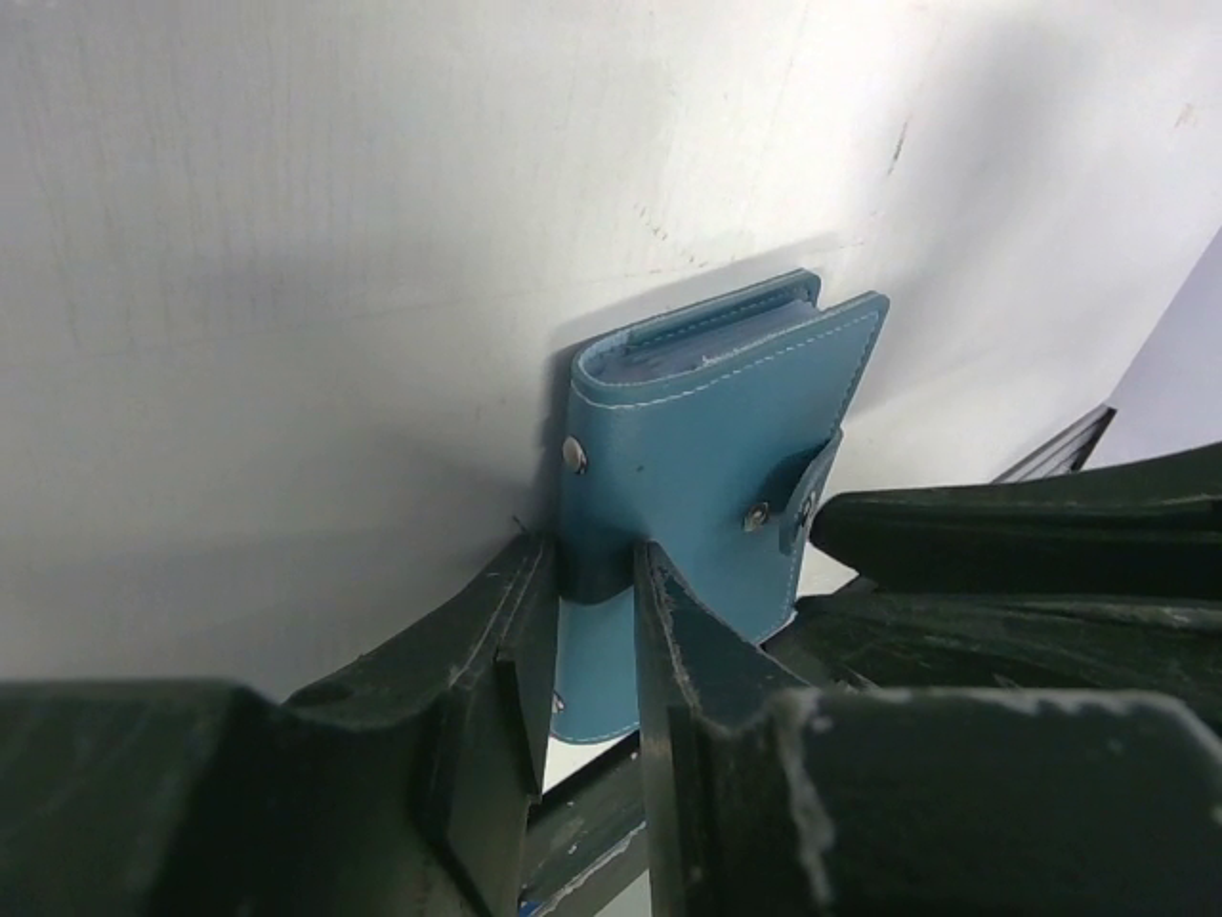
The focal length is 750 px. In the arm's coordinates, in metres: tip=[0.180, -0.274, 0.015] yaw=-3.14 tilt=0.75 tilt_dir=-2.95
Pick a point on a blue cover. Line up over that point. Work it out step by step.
Blue cover: at (707, 409)
Where the gripper would land: (596, 547)
Error right in the picture ≈ 0.021 m
Error up in the picture ≈ 0.029 m
Picture right, in the arm's axes = (cos(yaw), sin(yaw)) = (cos(-3.14), sin(-3.14)) = (-1.000, -0.002)
Picture up, in the arm's axes = (-sin(yaw), cos(yaw)) = (0.002, -1.000)
Move = error right * picture right + error up * picture up = 0.021 * (-1.000, -0.002) + 0.029 * (0.002, -1.000) = (-0.021, -0.029) m
New position = tip + move = (0.180, -0.274) + (-0.021, -0.029) = (0.159, -0.303) m
Length of the move = sqrt((-0.021)^2 + (-0.029)^2) = 0.036 m
Lined up before moving (within 0.02 m)? 0.036 >= 0.02, so no
